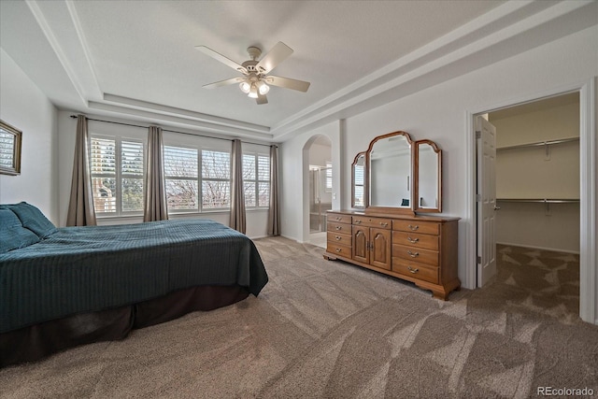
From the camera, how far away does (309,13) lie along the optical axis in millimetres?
1950

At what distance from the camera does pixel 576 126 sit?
12.4ft

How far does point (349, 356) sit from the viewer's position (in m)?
1.55

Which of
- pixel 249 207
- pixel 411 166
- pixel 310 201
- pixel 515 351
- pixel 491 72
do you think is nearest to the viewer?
pixel 515 351

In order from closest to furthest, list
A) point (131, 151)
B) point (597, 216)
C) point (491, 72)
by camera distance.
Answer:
point (597, 216) → point (491, 72) → point (131, 151)

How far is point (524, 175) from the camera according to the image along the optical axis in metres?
4.38

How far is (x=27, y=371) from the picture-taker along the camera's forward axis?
1.41 metres

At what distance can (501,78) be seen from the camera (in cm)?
238

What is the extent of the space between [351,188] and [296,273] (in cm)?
179

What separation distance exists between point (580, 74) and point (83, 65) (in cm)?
498

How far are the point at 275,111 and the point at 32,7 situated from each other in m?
3.03

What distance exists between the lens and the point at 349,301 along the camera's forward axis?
7.71ft

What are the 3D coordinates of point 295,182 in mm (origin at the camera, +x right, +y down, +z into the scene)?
(-79, -407, 5457)

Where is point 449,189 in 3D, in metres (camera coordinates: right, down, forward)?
(1.88, -0.13, 2.81)

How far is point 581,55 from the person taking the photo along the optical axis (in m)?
1.94

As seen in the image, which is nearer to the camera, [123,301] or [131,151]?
[123,301]

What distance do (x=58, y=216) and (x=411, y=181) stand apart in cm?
555

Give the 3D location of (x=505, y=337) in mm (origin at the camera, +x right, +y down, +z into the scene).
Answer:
(1590, 1062, 1731)

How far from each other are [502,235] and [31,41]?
7498 millimetres

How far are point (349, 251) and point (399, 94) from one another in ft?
7.79

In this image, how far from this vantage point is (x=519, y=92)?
2275 mm

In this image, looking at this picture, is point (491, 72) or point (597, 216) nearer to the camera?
point (597, 216)

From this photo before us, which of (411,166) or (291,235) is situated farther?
(291,235)
